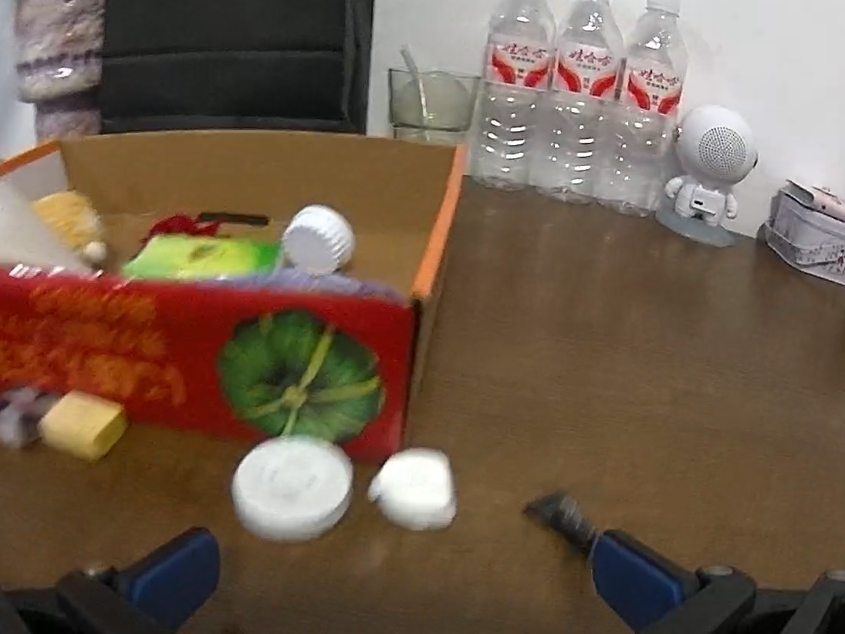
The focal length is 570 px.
If the left and right halves of the photo were swapped, would the yellow block at 82,425 end up in the right half? Yes.
From the camera's view, which of the two is not the rightmost: the white lid or the white robot speaker? The white lid.
Would 'it's to the right of the yellow block at 82,425' be a correct hint for locating the white lid in this photo? Yes.
Imagine walking toward the camera from a point far beyond both objects along its line of sight. Which would you reach first, the yellow block at 82,425 or the white robot speaker? The white robot speaker.
If someone denied that the yellow block at 82,425 is farther from the camera than the white robot speaker, would they be wrong or right? Right.
After mirroring the image top-to-bottom, is the white robot speaker on the left or right side? Right.
